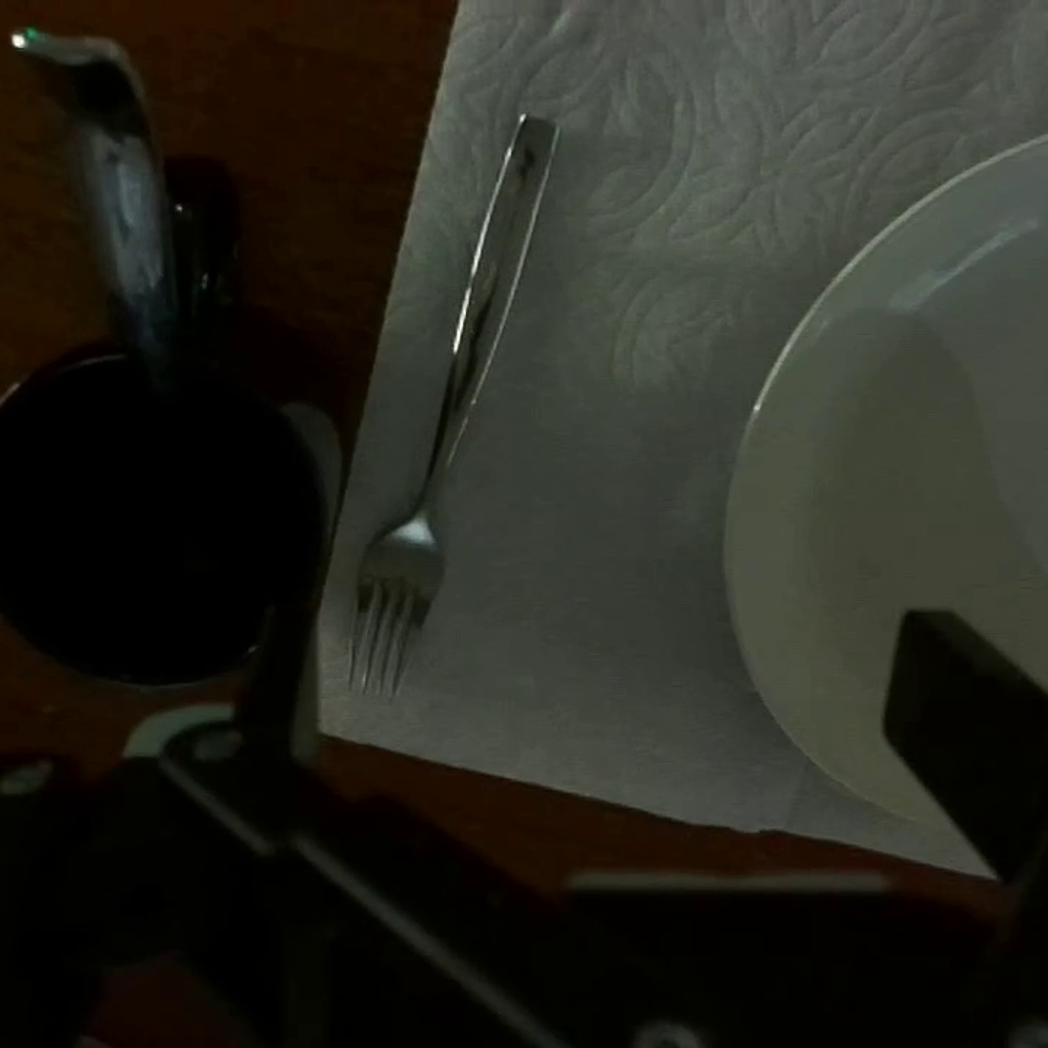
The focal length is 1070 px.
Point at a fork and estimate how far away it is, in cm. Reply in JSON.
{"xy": [401, 569], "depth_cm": 34.6}
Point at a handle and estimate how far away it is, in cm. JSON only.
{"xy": [498, 259], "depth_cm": 31.6}
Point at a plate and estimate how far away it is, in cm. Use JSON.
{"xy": [1028, 460], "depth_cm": 32.5}
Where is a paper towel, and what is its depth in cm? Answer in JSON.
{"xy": [770, 121], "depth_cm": 30.2}
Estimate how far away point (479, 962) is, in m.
0.078
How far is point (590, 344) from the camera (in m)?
0.323
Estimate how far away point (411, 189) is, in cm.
31.3
